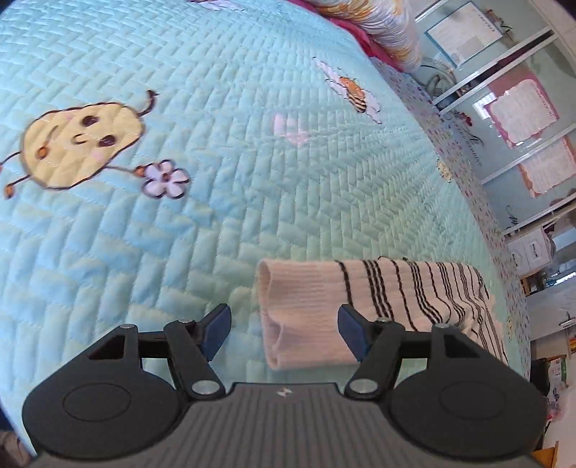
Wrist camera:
the point at x=299, y=132 depth (centimeters): 27
the point at x=359, y=189 distance from lens (centimeters): 30
the point at x=311, y=72 camera distance (centimeters): 35
direct distance the point at x=107, y=171–the point at x=158, y=282 (centimeters): 8
camera-to-point at x=106, y=294 distance (centimeters): 12
real distance the point at x=359, y=189 to the point at x=299, y=132 (centimeters): 9
the point at x=107, y=171 or the point at x=57, y=274 farther away: point at x=107, y=171
distance from camera to the point at x=158, y=282 (centimeters): 14
